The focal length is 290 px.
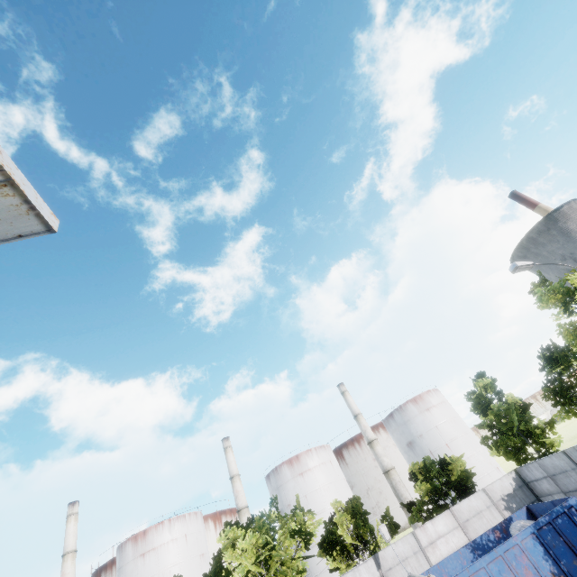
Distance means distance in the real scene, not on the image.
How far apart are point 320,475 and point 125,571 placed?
30652mm

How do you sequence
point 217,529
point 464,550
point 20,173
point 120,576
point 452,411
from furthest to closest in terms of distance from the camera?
point 217,529
point 452,411
point 120,576
point 464,550
point 20,173

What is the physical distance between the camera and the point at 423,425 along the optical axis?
5084cm

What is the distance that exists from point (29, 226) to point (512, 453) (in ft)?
101

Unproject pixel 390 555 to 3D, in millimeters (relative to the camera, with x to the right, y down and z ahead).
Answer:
(6495, 16968, 18312)

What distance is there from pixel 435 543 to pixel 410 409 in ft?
122

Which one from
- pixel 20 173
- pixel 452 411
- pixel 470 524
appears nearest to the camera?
pixel 20 173

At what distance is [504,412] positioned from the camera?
75.5ft

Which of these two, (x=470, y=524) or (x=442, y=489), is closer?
(x=470, y=524)

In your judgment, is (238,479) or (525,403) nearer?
(525,403)

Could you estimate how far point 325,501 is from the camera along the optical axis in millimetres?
44312

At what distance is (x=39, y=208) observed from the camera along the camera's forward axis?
2.18 meters

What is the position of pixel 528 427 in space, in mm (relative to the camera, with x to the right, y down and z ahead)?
(19285, 11180, 23156)

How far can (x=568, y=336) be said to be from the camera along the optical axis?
1542 centimetres

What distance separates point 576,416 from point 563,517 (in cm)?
974

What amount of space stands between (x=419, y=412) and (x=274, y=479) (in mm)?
28005

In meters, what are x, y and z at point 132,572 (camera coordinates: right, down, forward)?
(-22.03, 40.05, 40.62)

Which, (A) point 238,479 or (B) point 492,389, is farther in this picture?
(A) point 238,479

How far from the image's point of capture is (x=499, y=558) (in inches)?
507

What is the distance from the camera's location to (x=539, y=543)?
13.1m

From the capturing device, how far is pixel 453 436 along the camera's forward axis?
48.9m

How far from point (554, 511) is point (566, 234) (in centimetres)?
9576

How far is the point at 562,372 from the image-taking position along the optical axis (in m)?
20.2
